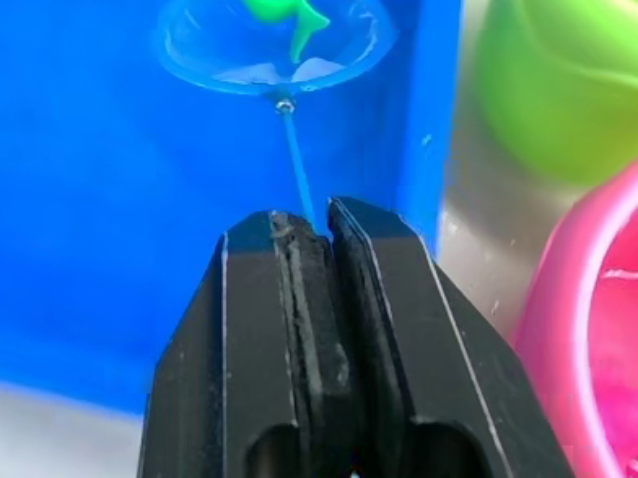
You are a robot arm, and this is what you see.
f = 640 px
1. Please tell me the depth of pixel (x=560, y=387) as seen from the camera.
117 mm.
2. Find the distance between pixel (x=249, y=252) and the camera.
73 mm.
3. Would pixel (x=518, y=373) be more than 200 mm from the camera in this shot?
No.
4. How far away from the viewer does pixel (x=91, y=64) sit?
225 mm.
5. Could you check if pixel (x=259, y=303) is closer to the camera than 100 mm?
Yes.
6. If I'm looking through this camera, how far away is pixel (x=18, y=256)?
200 mm.
